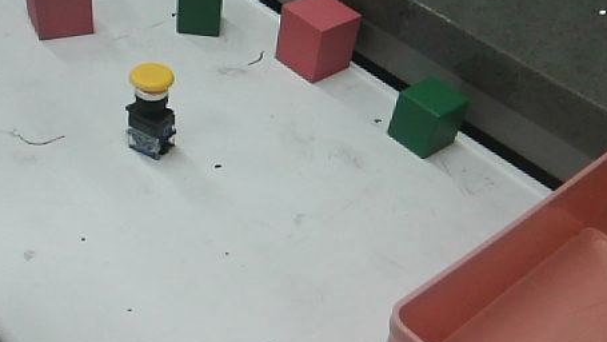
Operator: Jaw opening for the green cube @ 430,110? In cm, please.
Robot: 6.4 cm
